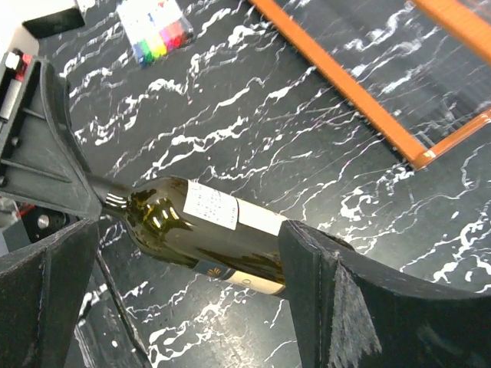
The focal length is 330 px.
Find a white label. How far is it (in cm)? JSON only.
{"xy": [211, 205], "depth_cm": 26.9}
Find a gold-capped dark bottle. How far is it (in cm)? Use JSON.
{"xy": [199, 229], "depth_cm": 26.0}
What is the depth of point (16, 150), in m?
0.229
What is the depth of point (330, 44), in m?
0.475
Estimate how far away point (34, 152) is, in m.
0.232
